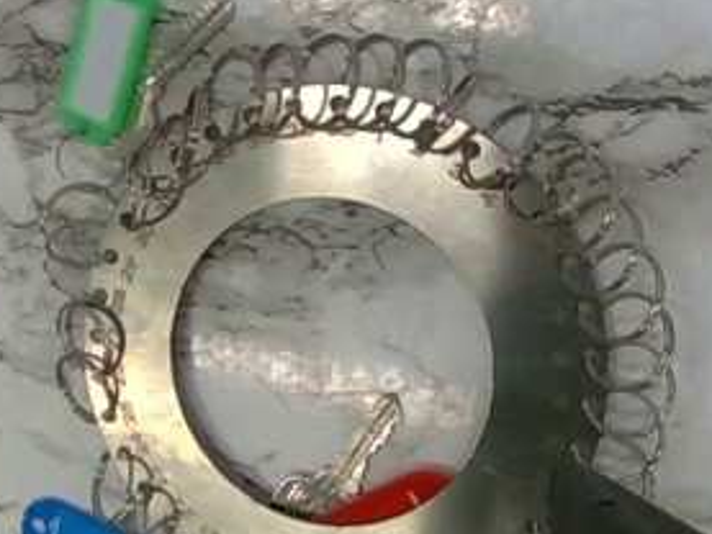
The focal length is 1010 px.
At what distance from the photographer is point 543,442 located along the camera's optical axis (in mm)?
245

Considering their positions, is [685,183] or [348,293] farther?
[348,293]

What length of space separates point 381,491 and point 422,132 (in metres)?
0.092

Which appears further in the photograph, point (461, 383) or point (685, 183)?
point (461, 383)

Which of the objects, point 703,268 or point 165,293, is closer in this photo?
point 703,268

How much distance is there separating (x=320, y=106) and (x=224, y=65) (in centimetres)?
2.8

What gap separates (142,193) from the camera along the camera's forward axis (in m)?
0.266

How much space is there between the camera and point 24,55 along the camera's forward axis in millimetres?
275

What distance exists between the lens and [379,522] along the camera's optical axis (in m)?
0.260

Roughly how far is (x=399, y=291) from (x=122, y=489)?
0.104 metres

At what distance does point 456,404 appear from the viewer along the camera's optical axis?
0.833ft

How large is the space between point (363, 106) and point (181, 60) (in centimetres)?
5.0

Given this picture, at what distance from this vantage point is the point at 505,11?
0.236m

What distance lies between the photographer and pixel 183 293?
272 mm

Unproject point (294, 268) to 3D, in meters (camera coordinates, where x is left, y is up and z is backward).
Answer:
(0.016, -0.001, -0.261)

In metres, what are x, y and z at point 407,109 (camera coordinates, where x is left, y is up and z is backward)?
(-0.012, 0.037, -0.244)

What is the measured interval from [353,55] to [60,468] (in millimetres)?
149

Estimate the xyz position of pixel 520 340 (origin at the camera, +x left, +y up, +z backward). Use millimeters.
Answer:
(-39, -18, -244)

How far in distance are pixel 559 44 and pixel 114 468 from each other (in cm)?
16.7

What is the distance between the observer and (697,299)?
0.763ft

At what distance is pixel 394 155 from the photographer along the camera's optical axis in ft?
0.807
